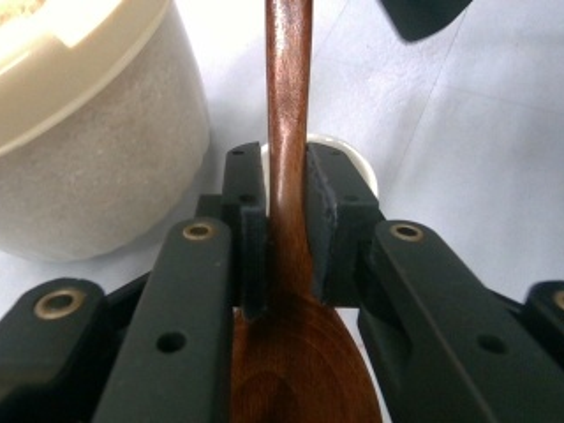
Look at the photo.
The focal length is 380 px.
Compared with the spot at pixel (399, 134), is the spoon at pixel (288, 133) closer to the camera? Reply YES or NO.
YES.
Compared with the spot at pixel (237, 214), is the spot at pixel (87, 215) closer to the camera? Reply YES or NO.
NO.
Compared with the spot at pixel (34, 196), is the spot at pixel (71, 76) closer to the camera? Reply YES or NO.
YES.
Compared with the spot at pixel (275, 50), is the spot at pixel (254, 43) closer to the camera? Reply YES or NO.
NO.
